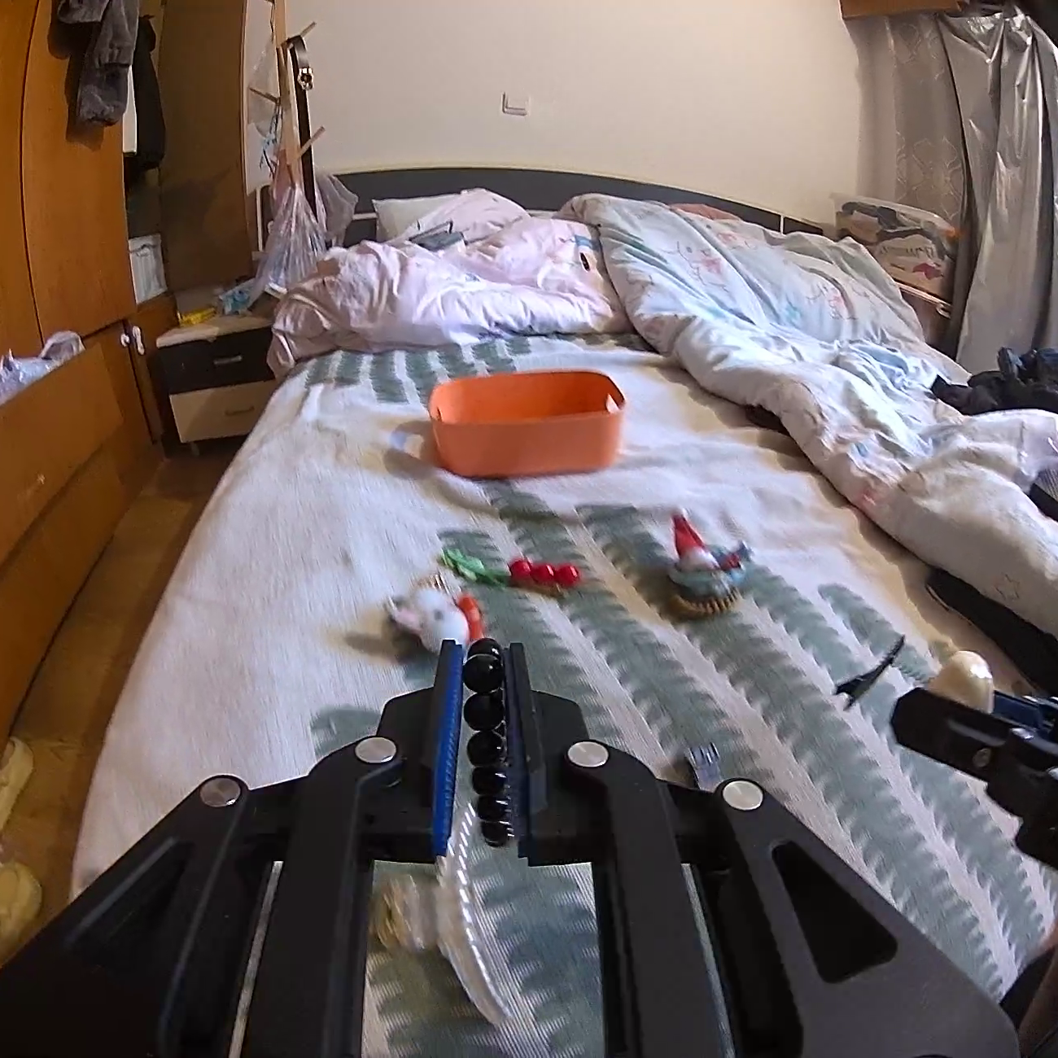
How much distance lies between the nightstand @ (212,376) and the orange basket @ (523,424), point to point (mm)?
About 1279 mm
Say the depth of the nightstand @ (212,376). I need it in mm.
About 1339 mm
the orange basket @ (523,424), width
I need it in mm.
About 183 mm
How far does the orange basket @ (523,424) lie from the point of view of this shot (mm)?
About 459 mm
